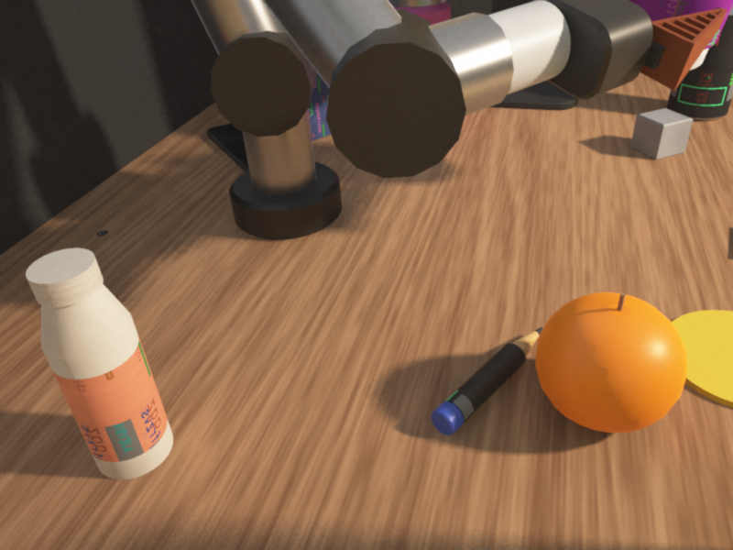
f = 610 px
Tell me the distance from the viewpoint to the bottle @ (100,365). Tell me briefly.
The bottle @ (100,365) appears at a camera distance of 292 millimeters.
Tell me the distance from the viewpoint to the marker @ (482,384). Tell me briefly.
The marker @ (482,384) appears at a camera distance of 358 millimeters.
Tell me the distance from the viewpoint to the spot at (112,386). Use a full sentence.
The spot at (112,386) appears at a camera distance of 301 millimeters.
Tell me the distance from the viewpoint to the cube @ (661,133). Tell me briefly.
The cube @ (661,133) appears at a camera distance of 614 millimeters.
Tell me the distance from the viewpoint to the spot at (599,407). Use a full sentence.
The spot at (599,407) appears at a camera distance of 309 millimeters.
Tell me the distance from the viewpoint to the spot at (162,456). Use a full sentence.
The spot at (162,456) appears at a camera distance of 343 millimeters.
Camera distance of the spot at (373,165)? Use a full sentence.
The distance from the camera to the spot at (373,165) is 355 millimeters.
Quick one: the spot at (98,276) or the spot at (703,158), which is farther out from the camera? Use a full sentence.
Ranking the spot at (703,158) and the spot at (98,276) by depth, the farther comes out as the spot at (703,158).
